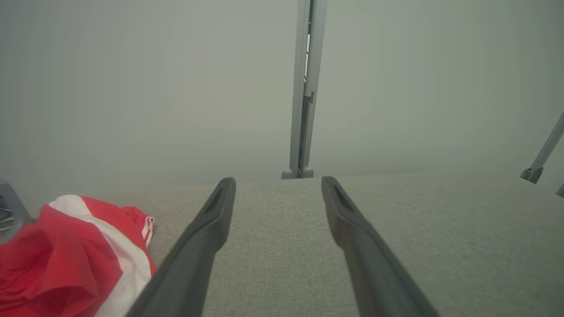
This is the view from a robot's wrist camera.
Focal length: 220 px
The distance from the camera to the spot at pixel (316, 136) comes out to twenty-nine inches.
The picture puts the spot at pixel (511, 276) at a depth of ten inches.
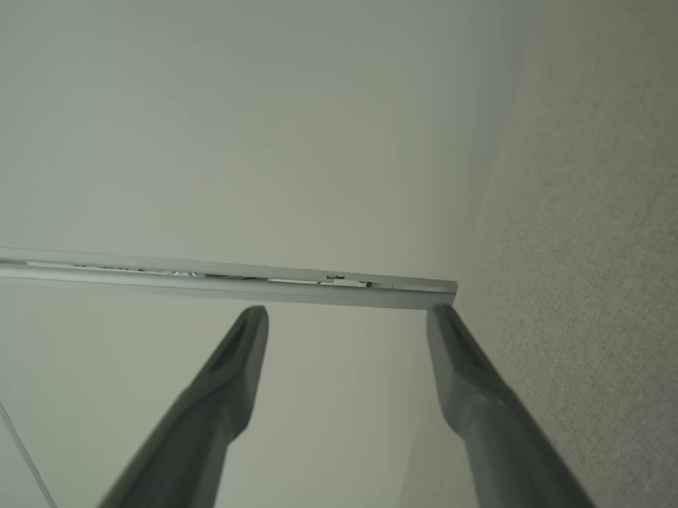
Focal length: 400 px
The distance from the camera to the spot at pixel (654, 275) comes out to seven inches.
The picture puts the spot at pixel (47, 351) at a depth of thirty-two inches.
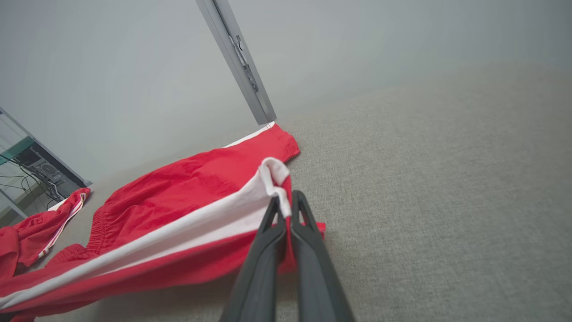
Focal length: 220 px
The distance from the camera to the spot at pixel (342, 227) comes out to eight inches.
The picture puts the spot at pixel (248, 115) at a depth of thirty inches.
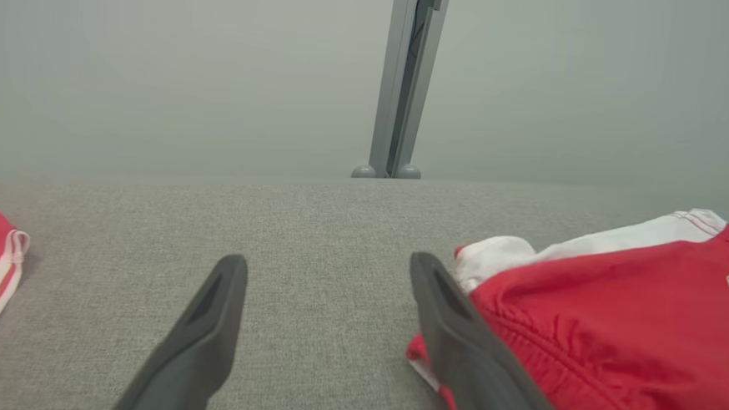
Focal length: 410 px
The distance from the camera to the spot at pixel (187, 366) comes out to three inches.
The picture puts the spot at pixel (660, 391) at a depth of seven inches.
